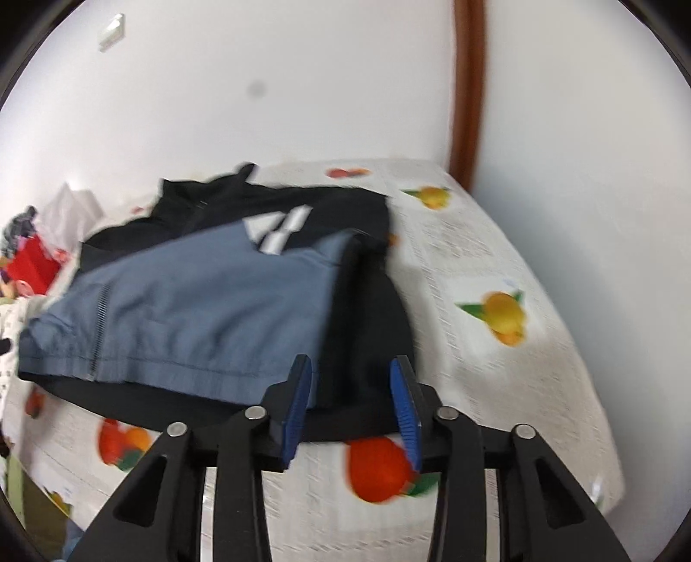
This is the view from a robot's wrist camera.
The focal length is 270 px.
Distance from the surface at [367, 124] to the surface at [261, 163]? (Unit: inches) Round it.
~9in

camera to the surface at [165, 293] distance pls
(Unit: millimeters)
~223mm

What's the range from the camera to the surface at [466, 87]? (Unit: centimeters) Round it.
~38cm

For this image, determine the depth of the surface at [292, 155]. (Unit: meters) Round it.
~0.50m

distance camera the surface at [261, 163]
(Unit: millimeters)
~515mm

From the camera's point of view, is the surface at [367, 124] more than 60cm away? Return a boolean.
false

